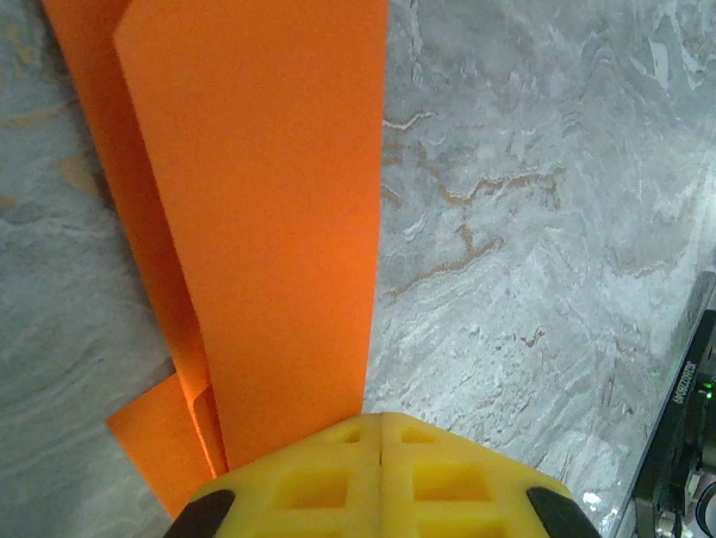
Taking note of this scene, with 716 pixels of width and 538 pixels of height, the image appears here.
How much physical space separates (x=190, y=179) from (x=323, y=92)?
0.026 meters

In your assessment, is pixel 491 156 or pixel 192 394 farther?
pixel 491 156

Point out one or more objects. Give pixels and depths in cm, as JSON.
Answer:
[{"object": "folded paper", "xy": [269, 216], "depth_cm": 7.1}]

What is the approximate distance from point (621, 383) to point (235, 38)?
232 millimetres

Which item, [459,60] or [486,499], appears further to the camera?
[459,60]

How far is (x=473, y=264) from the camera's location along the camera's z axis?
12.0 centimetres

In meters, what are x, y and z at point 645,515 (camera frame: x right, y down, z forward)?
(0.167, 0.143, 0.266)

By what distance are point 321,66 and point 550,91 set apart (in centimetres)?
9.8

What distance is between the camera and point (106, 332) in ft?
0.200

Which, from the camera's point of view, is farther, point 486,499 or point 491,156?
point 491,156

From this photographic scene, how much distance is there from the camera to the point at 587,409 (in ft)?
0.632

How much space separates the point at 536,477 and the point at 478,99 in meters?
0.088

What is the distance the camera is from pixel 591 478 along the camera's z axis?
205 mm

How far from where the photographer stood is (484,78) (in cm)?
11.6

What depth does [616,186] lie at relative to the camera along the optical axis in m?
0.193

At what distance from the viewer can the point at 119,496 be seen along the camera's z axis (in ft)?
0.211

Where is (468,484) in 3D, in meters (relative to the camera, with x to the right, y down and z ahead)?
(0.017, 0.033, 0.070)

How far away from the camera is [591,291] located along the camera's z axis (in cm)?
18.2
